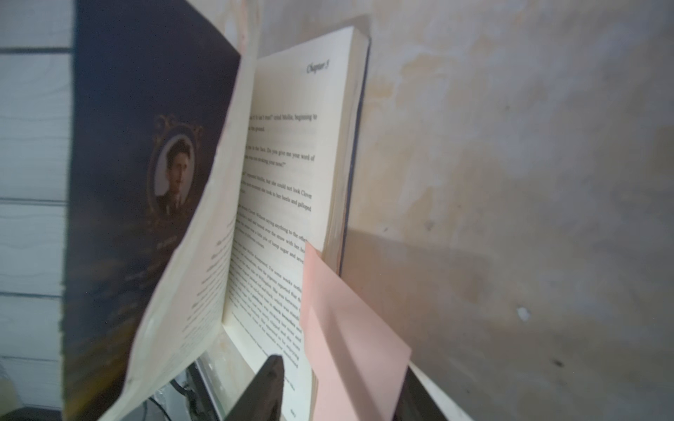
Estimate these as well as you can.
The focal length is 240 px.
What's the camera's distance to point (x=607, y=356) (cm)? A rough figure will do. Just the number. 6
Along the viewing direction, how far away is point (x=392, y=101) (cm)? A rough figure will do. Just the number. 9
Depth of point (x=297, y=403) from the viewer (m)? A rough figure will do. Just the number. 0.14
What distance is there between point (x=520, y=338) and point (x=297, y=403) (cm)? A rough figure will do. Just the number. 12
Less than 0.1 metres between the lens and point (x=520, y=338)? yes
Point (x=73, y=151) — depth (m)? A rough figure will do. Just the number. 0.07
